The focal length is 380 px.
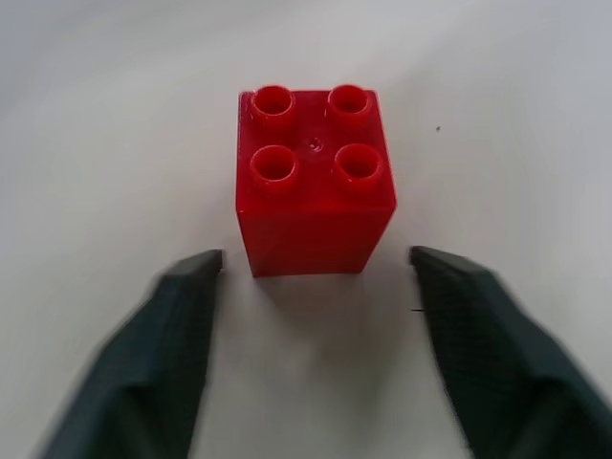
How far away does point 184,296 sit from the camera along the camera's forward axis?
0.246 ft

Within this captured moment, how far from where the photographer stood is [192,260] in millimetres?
97

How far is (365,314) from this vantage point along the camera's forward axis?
4.14 inches

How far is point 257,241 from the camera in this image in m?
0.090

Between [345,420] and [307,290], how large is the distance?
0.115 ft

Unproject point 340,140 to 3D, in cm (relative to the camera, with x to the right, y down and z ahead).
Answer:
(1.0, -2.1, 9.0)

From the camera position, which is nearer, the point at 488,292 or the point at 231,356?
the point at 488,292

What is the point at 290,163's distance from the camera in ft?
0.269

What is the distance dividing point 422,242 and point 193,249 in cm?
6.8

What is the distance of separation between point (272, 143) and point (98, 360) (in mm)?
57

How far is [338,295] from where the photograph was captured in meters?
0.108

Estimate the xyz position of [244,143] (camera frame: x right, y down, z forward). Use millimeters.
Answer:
(-13, -20, 88)

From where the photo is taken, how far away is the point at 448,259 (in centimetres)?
8.8

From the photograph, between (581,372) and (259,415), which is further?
(259,415)

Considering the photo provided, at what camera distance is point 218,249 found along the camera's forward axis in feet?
0.370

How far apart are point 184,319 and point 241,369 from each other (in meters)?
0.033

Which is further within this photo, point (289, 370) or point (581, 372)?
point (289, 370)
